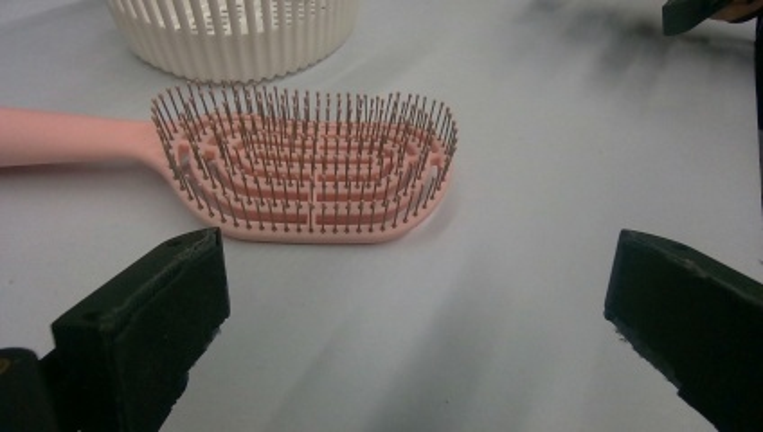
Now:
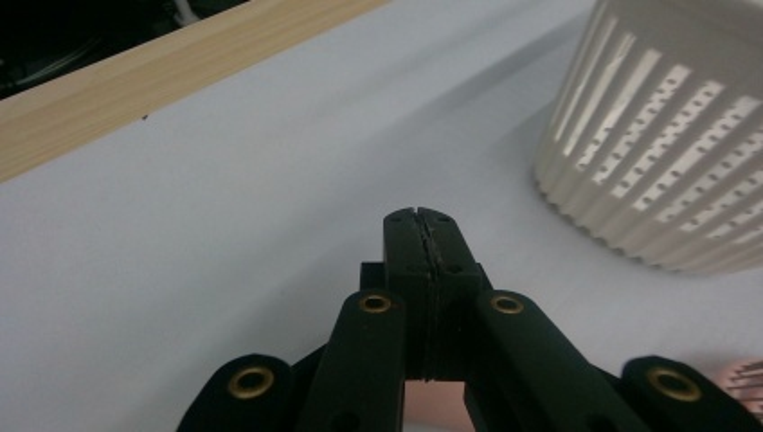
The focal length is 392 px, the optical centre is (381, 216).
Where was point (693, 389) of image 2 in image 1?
on the gripper
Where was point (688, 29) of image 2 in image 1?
out of view
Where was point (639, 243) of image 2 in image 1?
[179, 61]
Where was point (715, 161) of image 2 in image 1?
out of view
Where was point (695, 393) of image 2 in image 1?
on the gripper
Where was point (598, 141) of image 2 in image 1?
out of view
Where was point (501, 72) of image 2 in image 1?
out of view
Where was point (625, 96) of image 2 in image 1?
out of view
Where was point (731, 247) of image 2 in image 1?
[217, 42]
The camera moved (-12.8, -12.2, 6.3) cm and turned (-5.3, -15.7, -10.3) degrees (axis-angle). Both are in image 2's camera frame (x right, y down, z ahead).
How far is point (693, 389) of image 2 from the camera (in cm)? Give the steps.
Same point in image 1: it moves with the camera, so can't triangulate
Depth ≈ 5.5 cm
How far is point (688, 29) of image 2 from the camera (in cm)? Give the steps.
Same point in image 1: out of view, so can't triangulate
Depth ≈ 9.2 cm
